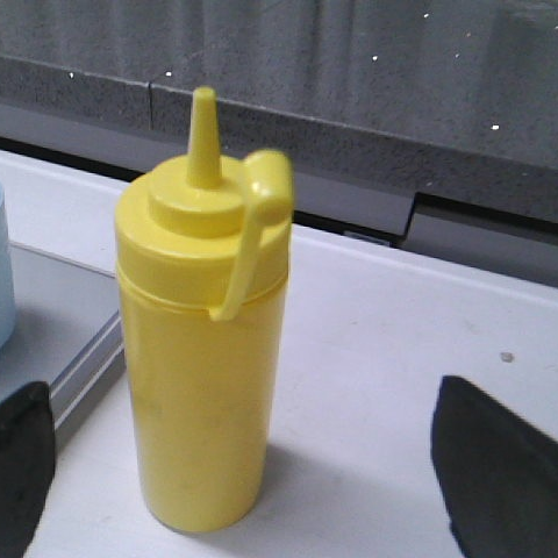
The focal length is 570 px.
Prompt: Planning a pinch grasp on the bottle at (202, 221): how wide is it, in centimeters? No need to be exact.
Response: Looks like 6 cm.

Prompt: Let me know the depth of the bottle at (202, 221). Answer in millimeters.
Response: Roughly 175 mm.

